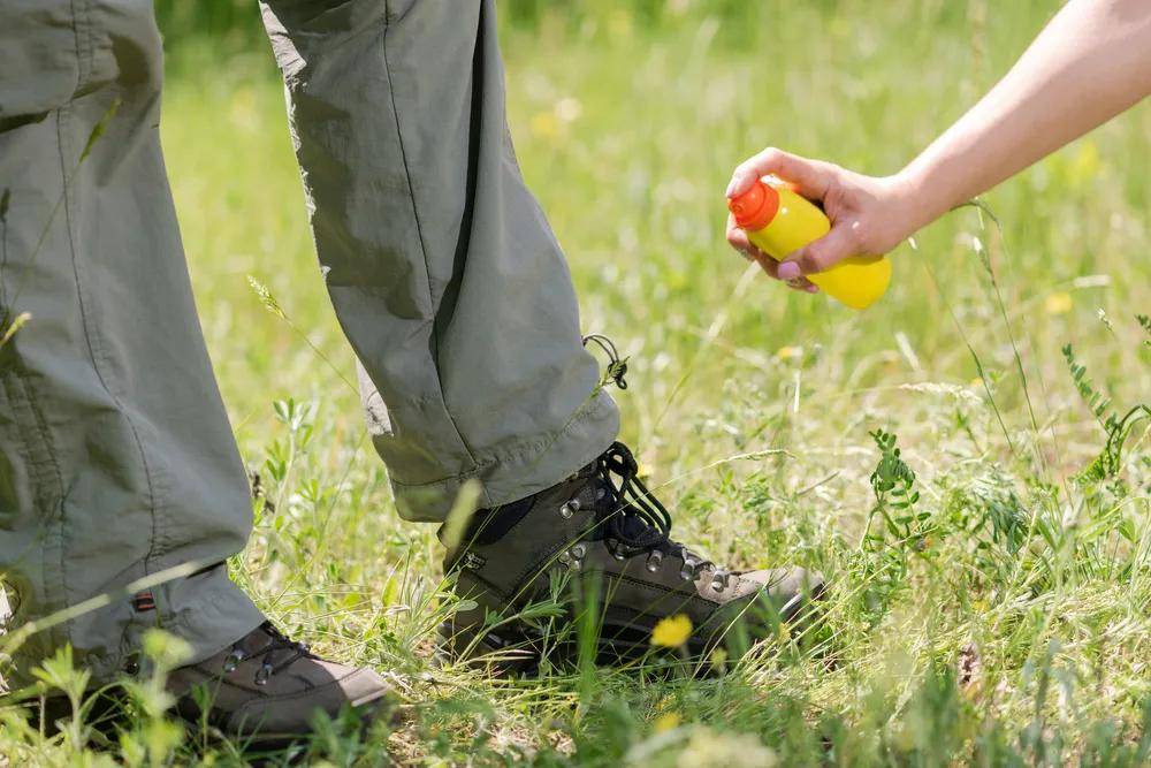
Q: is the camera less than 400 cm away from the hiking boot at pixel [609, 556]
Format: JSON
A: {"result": true}
